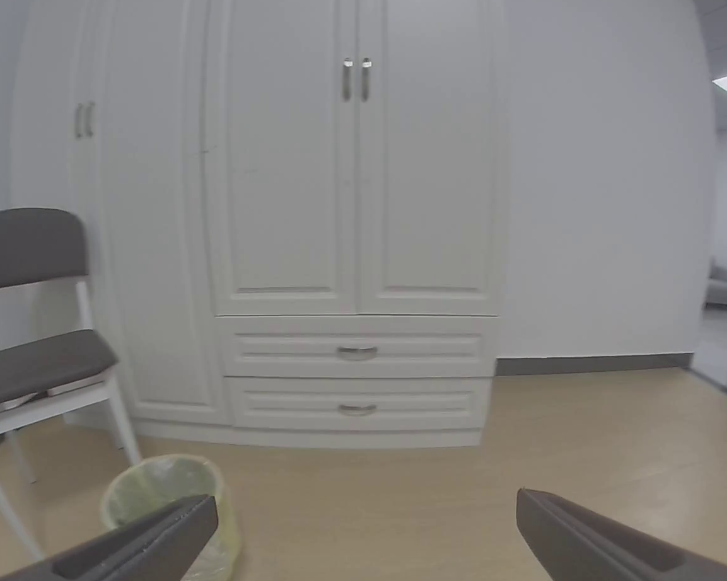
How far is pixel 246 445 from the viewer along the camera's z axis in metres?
0.96

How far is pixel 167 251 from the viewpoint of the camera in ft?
2.72

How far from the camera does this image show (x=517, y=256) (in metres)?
1.39

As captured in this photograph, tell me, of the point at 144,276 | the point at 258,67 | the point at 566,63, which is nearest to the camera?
the point at 258,67

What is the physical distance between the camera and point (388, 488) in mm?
789

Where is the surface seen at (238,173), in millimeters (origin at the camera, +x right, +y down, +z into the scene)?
(-317, -305, 796)

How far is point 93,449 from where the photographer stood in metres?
0.84

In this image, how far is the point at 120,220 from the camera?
806 mm

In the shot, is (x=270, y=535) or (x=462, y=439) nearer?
(x=270, y=535)

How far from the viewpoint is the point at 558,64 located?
1212mm

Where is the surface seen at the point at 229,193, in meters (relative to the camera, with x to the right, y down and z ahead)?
(-0.342, -0.256, 0.805)

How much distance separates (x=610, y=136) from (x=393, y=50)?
1212 mm

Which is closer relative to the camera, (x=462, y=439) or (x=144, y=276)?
(x=144, y=276)

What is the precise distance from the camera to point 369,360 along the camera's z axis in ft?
2.91

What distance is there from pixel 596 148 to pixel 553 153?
24.9 centimetres

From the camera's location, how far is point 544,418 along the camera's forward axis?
1.11m

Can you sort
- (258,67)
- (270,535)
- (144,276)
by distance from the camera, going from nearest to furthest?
(270,535), (258,67), (144,276)

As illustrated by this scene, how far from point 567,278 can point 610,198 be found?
0.45m

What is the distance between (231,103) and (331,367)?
758 mm

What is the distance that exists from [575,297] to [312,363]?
1.30 metres

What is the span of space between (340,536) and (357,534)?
0.133ft

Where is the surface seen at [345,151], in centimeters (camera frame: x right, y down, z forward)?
(-4.4, -34.6, 79.3)

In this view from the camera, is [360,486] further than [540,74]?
No
